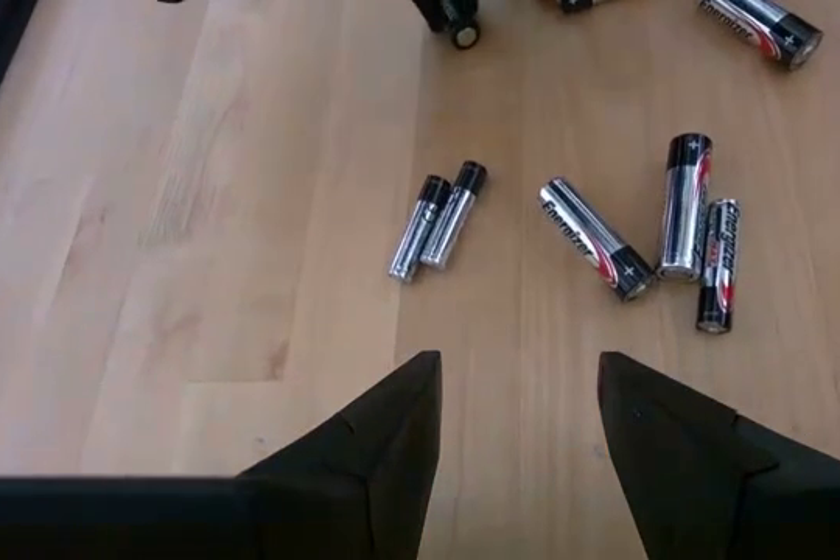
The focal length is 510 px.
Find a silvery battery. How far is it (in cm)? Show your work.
Pixel: (689, 154)
Endpoints: (679, 278), (691, 134)
Size in pixels = √((691 - 679)² + (278 - 134)²) = 144 px
Actual size ≈ 4.9 cm
Depth = focal length × actual size / size in pixels = 510 × 4.9 / 144 = 17.4 cm
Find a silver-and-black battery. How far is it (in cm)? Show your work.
Pixel: (434, 193)
Endpoints: (397, 277), (441, 178)
Size in pixels = √((441 - 397)² + (277 - 178)²) = 108 px
Actual size ≈ 4.2 cm
Depth = focal length × actual size / size in pixels = 510 × 4.2 / 108 = 19.8 cm
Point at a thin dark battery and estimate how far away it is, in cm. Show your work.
Pixel: (717, 297)
Endpoints: (713, 333), (726, 200)
Size in pixels = √((726 - 713)² + (333 - 200)²) = 134 px
Actual size ≈ 4.4 cm
Depth = focal length × actual size / size in pixels = 510 × 4.4 / 134 = 16.7 cm
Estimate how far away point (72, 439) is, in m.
0.21
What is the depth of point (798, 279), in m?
0.16
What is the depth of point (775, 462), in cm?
6.0
